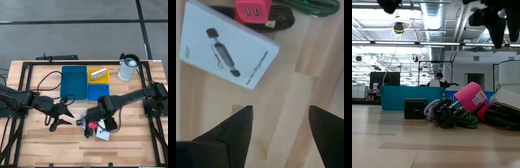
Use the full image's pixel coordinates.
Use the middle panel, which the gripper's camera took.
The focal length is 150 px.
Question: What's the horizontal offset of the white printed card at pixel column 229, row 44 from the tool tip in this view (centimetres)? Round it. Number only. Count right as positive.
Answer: -6

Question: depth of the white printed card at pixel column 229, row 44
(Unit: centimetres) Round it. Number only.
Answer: 19

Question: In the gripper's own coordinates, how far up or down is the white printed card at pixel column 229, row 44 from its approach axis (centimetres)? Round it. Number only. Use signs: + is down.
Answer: -4

